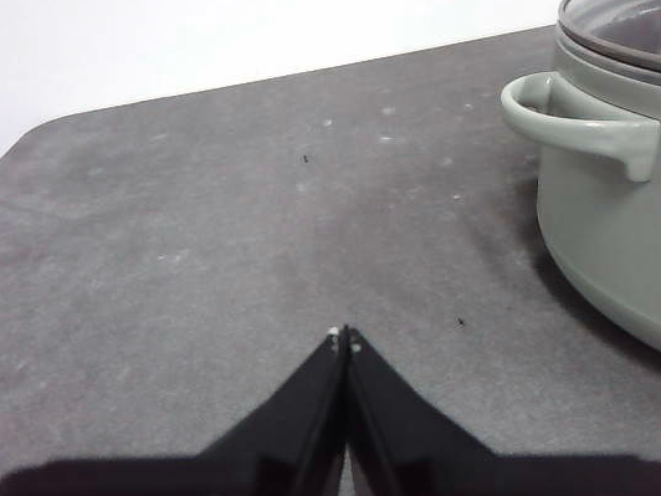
Relative to the camera, pixel (235, 307) sits at a depth of 35 cm.
The z-distance from the camera to pixel (508, 234) is 36 cm.
Measured in 3D, the distance from pixel (508, 234) to pixel (235, 307) is 18 cm.
